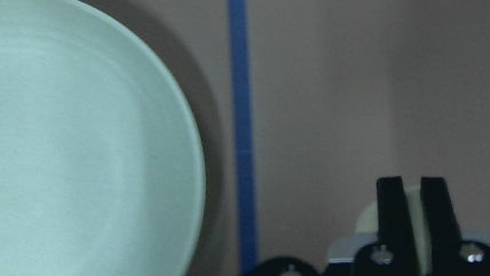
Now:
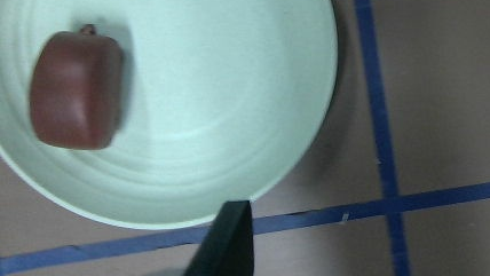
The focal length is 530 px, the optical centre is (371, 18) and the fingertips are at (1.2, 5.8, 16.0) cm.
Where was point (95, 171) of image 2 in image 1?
out of view
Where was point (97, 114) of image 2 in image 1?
out of view
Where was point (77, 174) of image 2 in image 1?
out of view
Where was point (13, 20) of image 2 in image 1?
out of view
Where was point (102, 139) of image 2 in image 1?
out of view
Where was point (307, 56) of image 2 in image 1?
[170, 209]
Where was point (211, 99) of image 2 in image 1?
[52, 254]
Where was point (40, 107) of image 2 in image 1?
out of view
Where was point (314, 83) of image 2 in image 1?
[174, 241]
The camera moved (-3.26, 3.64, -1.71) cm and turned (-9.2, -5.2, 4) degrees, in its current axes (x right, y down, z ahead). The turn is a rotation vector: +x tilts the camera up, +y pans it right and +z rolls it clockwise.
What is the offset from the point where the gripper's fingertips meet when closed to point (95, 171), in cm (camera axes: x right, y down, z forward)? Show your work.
In image 1: out of view, so can't triangulate
Depth by eye ≈ 30.3 cm
Right of the camera = (x - centre x) · depth / focal length = (95 - 371) · 30.3 / 530 = -15.8 cm
Down from the camera = (y - centre y) · depth / focal length = (171 - 18) · 30.3 / 530 = 8.7 cm
Offset = (right, down, depth) - fingertips = (-15.8, 8.7, 30.3) - (1.2, 5.8, 16.0) = (-17.0, 2.9, 14.3) cm
Is that point where the fingertips would close? no
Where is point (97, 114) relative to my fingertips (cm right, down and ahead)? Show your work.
In image 1: out of view, so can't triangulate
Depth by eye ≈ 27.2 cm
Right of the camera = (x - centre x) · depth / focal length = (97 - 371) · 27.2 / 530 = -14.1 cm
Down from the camera = (y - centre y) · depth / focal length = (114 - 18) · 27.2 / 530 = 4.9 cm
Offset = (right, down, depth) - fingertips = (-14.1, 4.9, 27.2) - (1.2, 5.8, 16.0) = (-15.3, -0.9, 11.2) cm
Is that point where the fingertips would close? no
